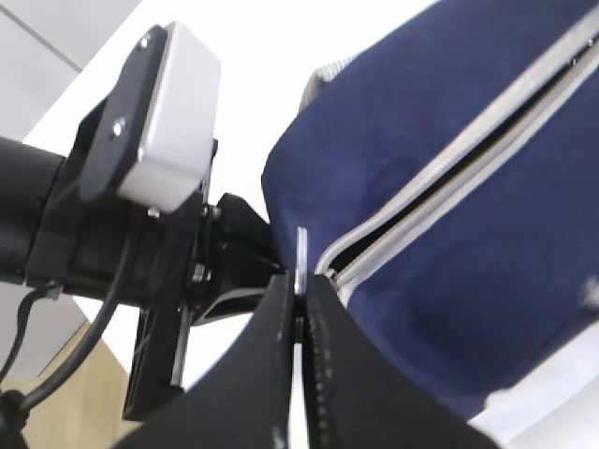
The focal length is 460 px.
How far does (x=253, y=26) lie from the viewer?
570mm

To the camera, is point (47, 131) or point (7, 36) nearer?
point (47, 131)

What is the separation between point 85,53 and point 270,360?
1.03 m

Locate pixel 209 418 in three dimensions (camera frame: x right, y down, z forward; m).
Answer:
(-0.012, 0.028, 0.062)

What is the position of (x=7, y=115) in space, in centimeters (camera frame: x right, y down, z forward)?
(-59.5, -18.6, 93.8)

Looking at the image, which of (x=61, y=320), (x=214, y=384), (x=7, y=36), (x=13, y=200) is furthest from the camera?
(x=61, y=320)

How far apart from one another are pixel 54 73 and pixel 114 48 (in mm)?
379

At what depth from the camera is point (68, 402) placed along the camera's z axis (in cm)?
135.4

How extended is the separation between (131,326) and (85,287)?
0.29m

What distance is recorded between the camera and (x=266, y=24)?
0.56 meters

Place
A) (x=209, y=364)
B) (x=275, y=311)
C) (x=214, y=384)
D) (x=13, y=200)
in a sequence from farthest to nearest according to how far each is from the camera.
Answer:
(x=209, y=364) > (x=13, y=200) > (x=275, y=311) > (x=214, y=384)

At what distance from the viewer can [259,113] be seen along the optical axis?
1.678 ft

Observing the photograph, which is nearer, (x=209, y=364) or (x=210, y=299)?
(x=210, y=299)

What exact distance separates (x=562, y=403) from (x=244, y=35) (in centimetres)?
49.7

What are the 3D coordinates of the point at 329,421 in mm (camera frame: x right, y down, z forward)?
(4, 28, 61)

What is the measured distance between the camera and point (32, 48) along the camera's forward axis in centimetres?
89.1

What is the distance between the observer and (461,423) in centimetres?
6.1

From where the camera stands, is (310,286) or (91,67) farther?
(91,67)

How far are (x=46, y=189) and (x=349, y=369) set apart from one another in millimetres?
159

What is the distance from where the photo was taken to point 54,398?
137.9 cm

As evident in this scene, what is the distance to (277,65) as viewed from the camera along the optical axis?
52.8cm

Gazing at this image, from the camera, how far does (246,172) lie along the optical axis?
0.48m

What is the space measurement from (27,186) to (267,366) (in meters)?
0.15
